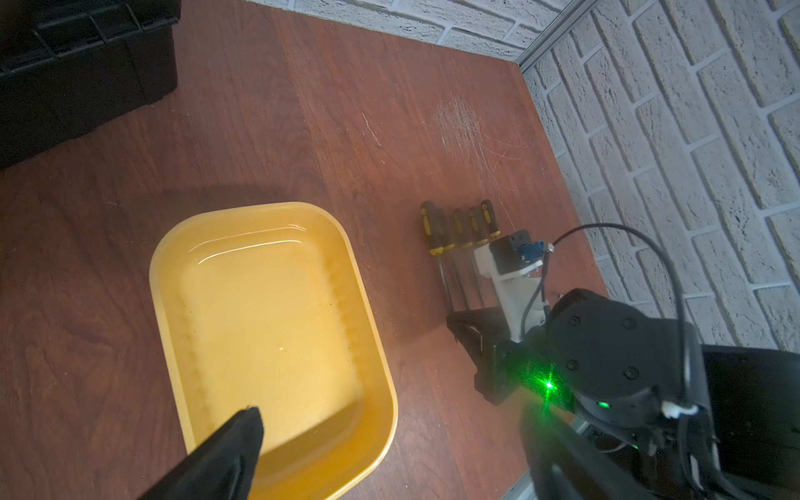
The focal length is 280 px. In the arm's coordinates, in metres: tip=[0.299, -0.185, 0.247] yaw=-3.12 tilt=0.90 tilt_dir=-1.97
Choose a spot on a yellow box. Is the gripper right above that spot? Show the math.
Yellow box: at (271, 339)
Where the gripper would land: (289, 379)
Error right in the picture ≈ -0.022 m
Error up in the picture ≈ 0.036 m
Picture right, in the arm's axes = (cos(yaw), sin(yaw)) = (cos(-3.12), sin(-3.12)) = (-1.000, -0.022)
Picture up, in the arm's axes = (-sin(yaw), cos(yaw)) = (0.022, -1.000)
Move = error right × picture right + error up × picture up = -0.022 × (-1.000, -0.022) + 0.036 × (0.022, -1.000) = (0.023, -0.036) m
New position = tip + move = (0.299, -0.185) + (0.023, -0.036) = (0.322, -0.221) m
Distance to move = √(0.023² + (-0.036)²) = 0.043 m
Lined up (within 0.02 m)? 0.043 ≥ 0.02, so no
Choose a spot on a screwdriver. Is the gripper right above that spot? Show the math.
Screwdriver: at (429, 211)
Where the gripper would land: (289, 379)
Error right in the picture ≈ 0.184 m
Error up in the picture ≈ 0.225 m
Picture right, in the arm's axes = (cos(yaw), sin(yaw)) = (cos(-3.12), sin(-3.12)) = (-1.000, -0.022)
Picture up, in the arm's axes = (-sin(yaw), cos(yaw)) = (0.022, -1.000)
Move = error right × picture right + error up × picture up = 0.184 × (-1.000, -0.022) + 0.225 × (0.022, -1.000) = (-0.179, -0.229) m
New position = tip + move = (0.299, -0.185) + (-0.179, -0.229) = (0.120, -0.414) m
Distance to move = √((-0.179)² + (-0.229)²) = 0.291 m
Lined up (within 0.02 m)? 0.291 ≥ 0.02, so no
